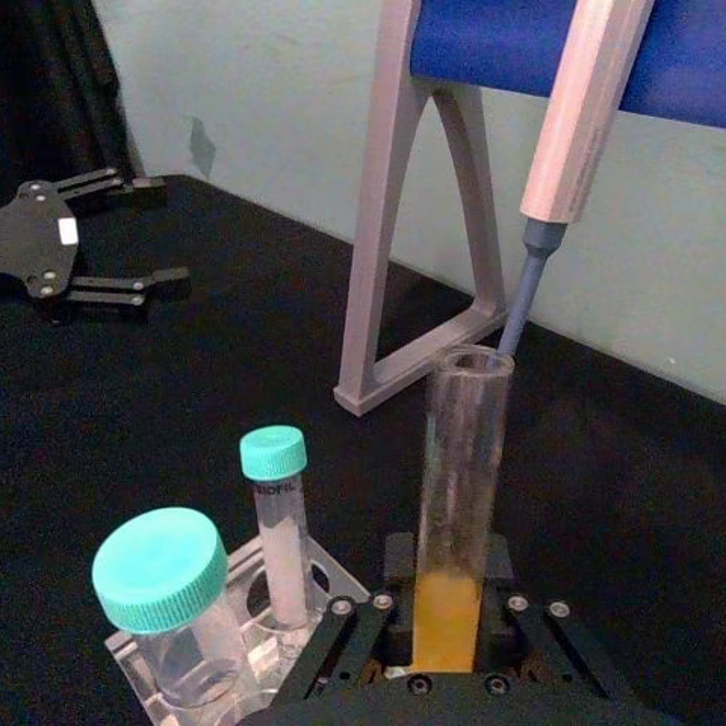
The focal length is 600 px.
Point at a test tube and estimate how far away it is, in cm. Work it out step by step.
Pixel: (446, 540)
Edges: (422, 505), (490, 514)
Size in pixels = √((490 - 422)² + (514 - 505)²) = 69 px
Physical size ≈ 1.5 cm
Depth = focal length · physical size / size in pixels = 600 · 1.5 / 69 = 13.0 cm
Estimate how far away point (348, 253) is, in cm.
59.9
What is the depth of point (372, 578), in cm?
29.5
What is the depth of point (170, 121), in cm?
78.7
